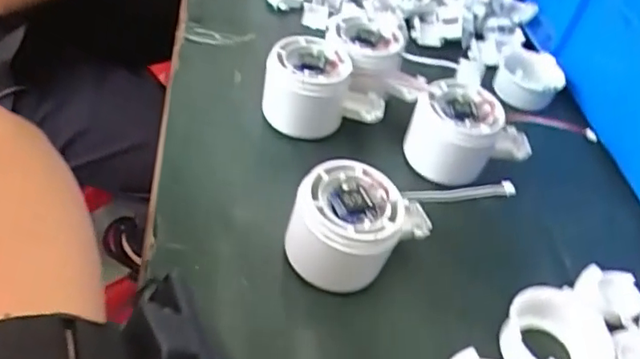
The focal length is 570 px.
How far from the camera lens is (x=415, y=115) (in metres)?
0.404

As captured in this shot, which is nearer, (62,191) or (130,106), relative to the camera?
(62,191)

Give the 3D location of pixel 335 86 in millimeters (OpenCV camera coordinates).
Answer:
(10, -62, 373)

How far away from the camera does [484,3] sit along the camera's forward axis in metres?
0.539

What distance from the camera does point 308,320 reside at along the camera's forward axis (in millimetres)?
311

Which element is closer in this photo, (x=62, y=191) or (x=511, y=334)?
(x=62, y=191)

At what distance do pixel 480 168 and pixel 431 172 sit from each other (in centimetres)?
3.5

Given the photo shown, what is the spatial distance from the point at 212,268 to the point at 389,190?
11.0 cm

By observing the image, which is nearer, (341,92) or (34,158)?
(34,158)

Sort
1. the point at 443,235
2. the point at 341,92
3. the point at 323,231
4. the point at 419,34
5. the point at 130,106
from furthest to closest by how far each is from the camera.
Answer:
the point at 130,106
the point at 419,34
the point at 341,92
the point at 443,235
the point at 323,231

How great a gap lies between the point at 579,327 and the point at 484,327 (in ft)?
0.208

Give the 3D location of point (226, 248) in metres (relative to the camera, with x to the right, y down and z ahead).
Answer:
(-0.055, 0.041, 0.331)

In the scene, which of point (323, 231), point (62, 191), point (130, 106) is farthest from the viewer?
point (130, 106)

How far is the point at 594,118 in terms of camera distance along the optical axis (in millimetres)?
468

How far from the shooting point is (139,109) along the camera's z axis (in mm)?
692

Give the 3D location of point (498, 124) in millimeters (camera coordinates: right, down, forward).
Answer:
(118, -36, 374)

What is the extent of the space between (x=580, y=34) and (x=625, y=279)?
0.233 meters

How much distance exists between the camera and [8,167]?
249 millimetres

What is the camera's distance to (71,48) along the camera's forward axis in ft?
2.398

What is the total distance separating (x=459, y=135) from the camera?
0.363 m

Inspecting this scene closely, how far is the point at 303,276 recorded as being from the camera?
0.315 meters

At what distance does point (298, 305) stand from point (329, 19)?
12.41 inches

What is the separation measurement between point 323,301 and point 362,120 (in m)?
0.144
